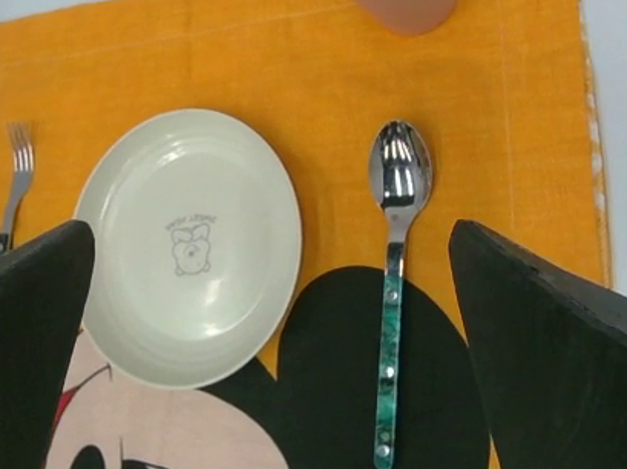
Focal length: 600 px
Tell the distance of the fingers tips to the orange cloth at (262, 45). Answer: 333 mm.
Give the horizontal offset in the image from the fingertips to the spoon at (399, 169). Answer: Right by 75 mm.
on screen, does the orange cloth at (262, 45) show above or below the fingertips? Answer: Above.
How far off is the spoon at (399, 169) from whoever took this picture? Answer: 375 mm.
